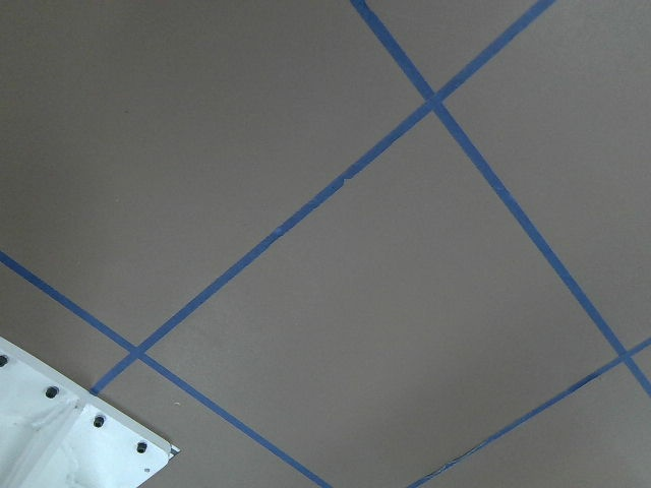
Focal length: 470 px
ok so the spot at pixel (110, 44) and the spot at pixel (264, 384), which one is further away from the camera in this shot
[A] the spot at pixel (110, 44) [B] the spot at pixel (264, 384)
[B]
Which one is closer to the lens, the spot at pixel (344, 411) or the spot at pixel (292, 114), in this image?
[A] the spot at pixel (292, 114) [B] the spot at pixel (344, 411)
[A]
i need the depth for the spot at pixel (514, 441)
[A] 60.2 cm [B] 512.0 cm [C] 122.9 cm [D] 250.9 cm
[A]
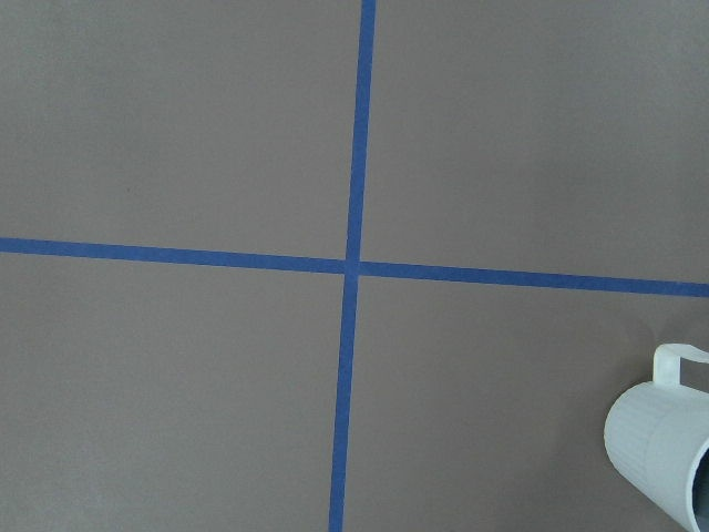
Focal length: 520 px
i need the depth for the spot at pixel (366, 388)
[A] 76.3 cm [B] 36.1 cm [C] 17.1 cm
[B]
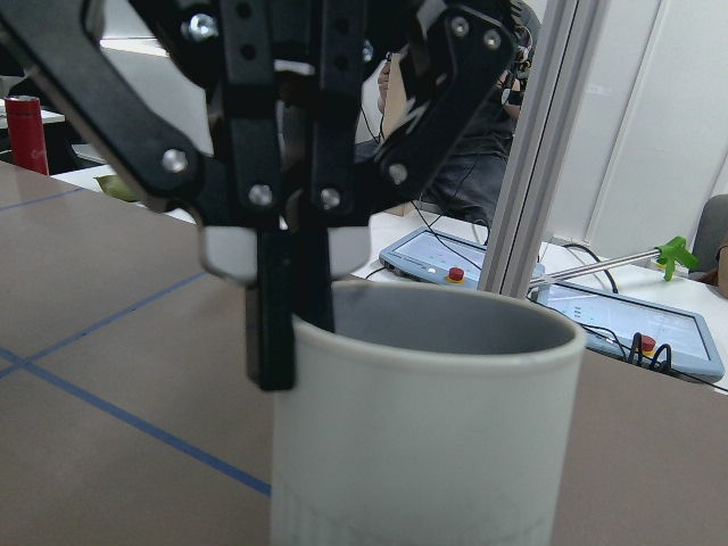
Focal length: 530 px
i need the depth for the spot at pixel (615, 85)
[A] 220.7 cm [B] 94.0 cm [C] 61.3 cm [D] 144.0 cm
[A]
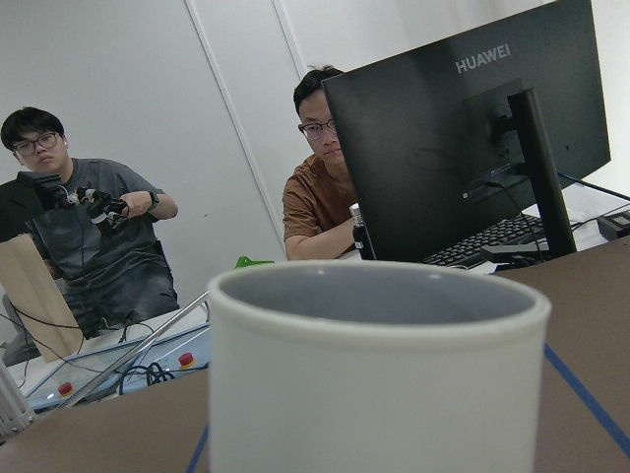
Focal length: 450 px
i need the depth for the spot at pixel (194, 168)
[A] 498.7 cm [B] 698.8 cm [C] 355.9 cm [D] 254.0 cm
[D]
